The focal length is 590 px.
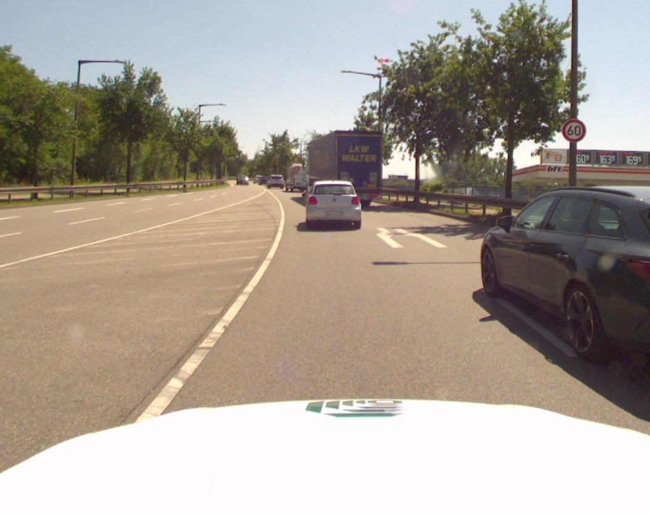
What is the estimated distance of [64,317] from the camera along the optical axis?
269 inches

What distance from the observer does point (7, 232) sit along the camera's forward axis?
57.1ft

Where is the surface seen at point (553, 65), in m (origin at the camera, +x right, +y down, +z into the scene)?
(7.84, -6.47, 19.37)

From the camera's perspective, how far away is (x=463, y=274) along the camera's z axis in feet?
30.9

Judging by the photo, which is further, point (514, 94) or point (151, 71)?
point (151, 71)

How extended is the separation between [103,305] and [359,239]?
825 centimetres

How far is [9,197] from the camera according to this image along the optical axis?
29.8m

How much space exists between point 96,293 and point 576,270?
19.9 feet

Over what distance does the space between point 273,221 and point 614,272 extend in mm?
16941

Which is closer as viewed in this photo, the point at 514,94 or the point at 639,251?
the point at 639,251

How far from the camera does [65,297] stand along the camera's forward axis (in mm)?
7958

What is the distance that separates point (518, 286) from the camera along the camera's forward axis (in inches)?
258

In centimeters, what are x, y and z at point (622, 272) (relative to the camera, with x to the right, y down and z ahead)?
(221, 11, 439)

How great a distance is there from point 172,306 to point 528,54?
16.2 metres

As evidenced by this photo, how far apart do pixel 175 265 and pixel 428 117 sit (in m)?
22.0

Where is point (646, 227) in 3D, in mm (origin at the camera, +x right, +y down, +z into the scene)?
(2398, -222, 4344)

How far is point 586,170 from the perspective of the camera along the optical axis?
37368 millimetres

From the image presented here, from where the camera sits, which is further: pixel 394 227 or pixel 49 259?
pixel 394 227

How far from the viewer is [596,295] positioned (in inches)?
187

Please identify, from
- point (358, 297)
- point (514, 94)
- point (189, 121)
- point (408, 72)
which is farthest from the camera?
point (189, 121)

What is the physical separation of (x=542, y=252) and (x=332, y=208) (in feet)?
38.0

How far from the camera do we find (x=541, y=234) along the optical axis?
585cm

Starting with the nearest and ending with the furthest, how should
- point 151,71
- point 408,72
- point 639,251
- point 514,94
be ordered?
point 639,251, point 514,94, point 408,72, point 151,71
